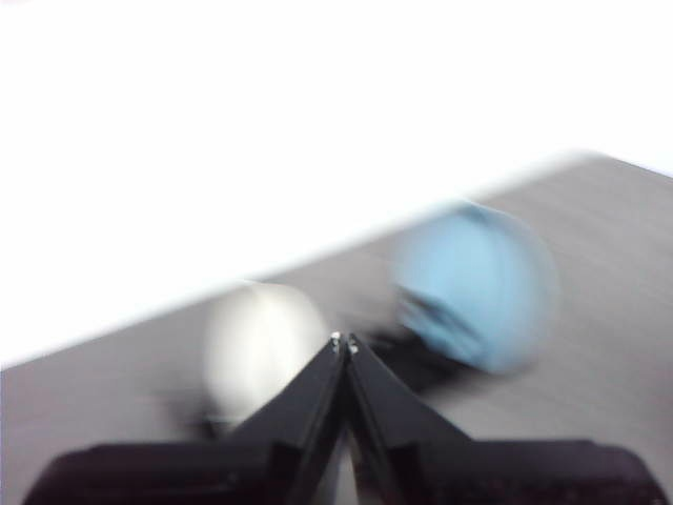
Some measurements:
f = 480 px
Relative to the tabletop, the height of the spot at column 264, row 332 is ten centimetres.
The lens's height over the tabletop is forty-eight centimetres.
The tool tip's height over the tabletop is thirty-nine centimetres.
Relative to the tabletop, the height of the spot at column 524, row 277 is thirteen centimetres.
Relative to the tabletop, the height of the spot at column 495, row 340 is six centimetres.
